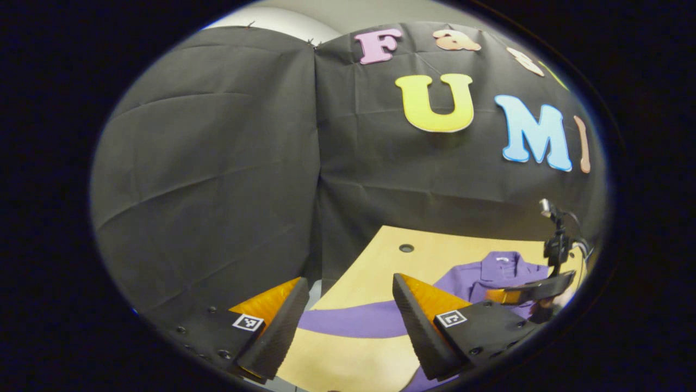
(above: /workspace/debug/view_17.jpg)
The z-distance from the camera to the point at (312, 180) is 38.6 inches.
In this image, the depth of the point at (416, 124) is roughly 26.1 inches.
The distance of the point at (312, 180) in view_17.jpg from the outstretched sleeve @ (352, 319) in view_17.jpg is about 32.6 inches.
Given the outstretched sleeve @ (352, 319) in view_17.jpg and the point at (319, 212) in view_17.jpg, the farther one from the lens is the point at (319, 212) in view_17.jpg.
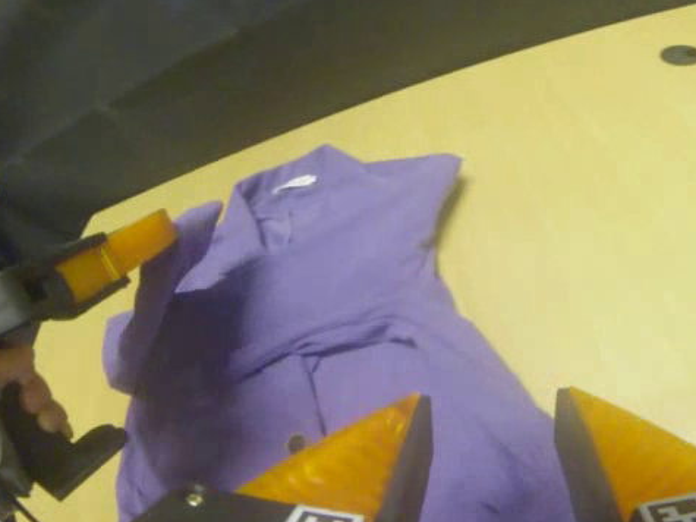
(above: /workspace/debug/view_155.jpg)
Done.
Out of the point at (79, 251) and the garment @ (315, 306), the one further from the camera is the garment @ (315, 306).
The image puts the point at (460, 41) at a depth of 21.7 inches.
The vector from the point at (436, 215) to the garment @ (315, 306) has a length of 5.1 inches.
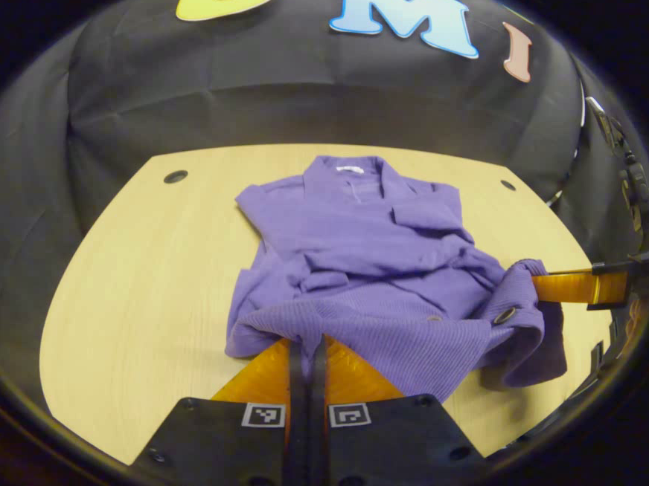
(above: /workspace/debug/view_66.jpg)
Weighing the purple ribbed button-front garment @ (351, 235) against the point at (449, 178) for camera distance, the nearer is the purple ribbed button-front garment @ (351, 235).
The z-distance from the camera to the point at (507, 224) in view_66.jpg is 15.6 inches.
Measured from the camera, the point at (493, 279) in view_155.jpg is 13.5 inches away.
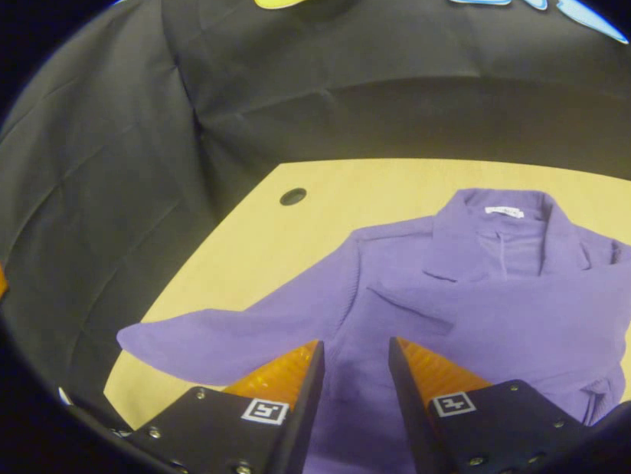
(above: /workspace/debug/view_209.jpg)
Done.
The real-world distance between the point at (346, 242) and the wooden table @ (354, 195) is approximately 5.1 inches.
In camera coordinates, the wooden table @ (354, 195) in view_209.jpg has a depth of 15.9 inches.
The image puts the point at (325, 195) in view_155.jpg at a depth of 20.0 inches.
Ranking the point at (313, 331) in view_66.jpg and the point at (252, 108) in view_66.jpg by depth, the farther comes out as the point at (252, 108) in view_66.jpg.
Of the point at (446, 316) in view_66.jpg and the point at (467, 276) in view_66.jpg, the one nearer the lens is the point at (446, 316) in view_66.jpg.
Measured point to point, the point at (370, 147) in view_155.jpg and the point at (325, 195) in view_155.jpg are 4.0 inches apart.
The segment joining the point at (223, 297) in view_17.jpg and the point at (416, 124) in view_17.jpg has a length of 49.3 inches.
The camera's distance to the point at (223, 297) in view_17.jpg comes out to 20.5 inches.
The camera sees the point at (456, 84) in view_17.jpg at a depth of 19.4 inches.
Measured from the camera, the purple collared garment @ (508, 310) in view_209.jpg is 6.3 inches away.
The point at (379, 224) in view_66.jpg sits 12.0 inches from the camera.
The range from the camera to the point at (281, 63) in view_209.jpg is 14.9 inches.
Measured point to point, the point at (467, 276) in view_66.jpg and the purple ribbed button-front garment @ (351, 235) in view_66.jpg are 6.8 inches apart.
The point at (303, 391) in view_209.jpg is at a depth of 3.4 inches.
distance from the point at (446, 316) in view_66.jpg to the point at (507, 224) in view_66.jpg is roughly 13.0 inches
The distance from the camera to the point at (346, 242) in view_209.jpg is 12.4 inches.
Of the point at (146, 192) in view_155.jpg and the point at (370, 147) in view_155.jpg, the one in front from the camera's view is the point at (370, 147) in view_155.jpg.
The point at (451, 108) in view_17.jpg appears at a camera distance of 21.9 inches.
